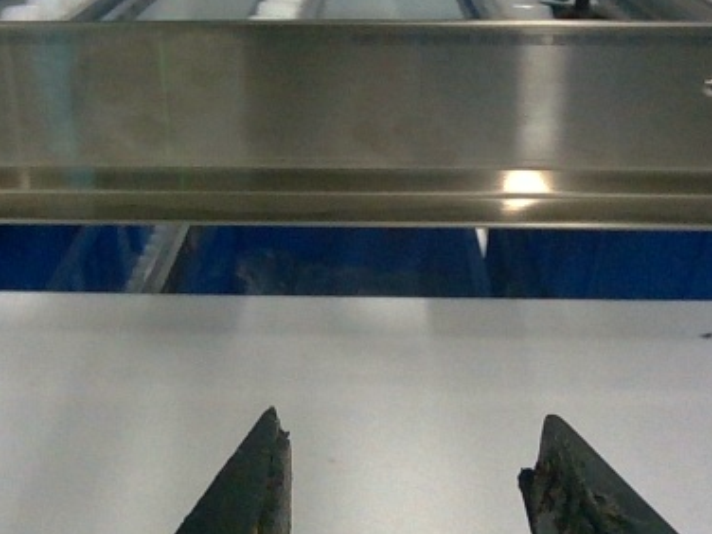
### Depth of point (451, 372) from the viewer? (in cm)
41.6

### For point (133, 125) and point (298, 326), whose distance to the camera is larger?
point (298, 326)

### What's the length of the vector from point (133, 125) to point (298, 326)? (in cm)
15.4

